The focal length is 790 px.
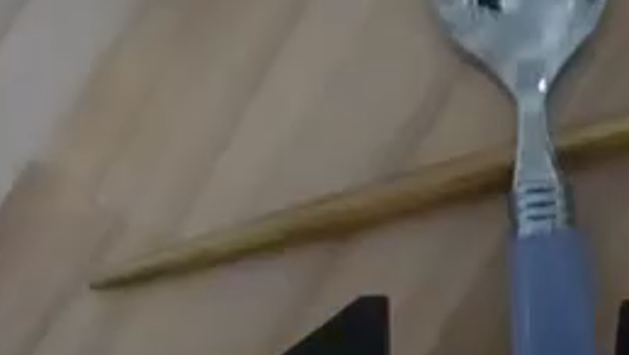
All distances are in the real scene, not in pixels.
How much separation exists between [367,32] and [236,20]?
0.028 meters

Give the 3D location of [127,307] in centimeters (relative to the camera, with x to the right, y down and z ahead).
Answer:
(-3.5, 2.5, 15.9)

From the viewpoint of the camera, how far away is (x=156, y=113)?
6.57 inches

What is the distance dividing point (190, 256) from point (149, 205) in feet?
0.047

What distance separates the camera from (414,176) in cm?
14.7

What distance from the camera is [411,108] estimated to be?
0.151 m

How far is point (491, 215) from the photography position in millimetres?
142

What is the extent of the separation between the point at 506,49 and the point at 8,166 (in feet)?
0.343

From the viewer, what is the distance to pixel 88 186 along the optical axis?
0.168 meters

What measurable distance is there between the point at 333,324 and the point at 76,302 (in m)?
0.084

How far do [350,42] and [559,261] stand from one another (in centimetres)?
6.0

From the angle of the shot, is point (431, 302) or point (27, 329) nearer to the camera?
point (431, 302)

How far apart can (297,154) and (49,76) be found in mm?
58

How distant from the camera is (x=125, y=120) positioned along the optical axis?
0.168 m

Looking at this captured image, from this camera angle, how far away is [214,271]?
15.6 cm

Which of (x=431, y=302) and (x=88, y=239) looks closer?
(x=431, y=302)

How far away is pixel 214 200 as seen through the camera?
15.9cm

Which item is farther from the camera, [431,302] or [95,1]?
[95,1]

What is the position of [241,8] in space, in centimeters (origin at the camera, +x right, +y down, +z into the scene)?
(-1.4, -3.4, 16.6)

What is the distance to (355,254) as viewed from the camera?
148mm

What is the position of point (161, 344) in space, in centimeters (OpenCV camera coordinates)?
(-2.8, 3.2, 15.6)
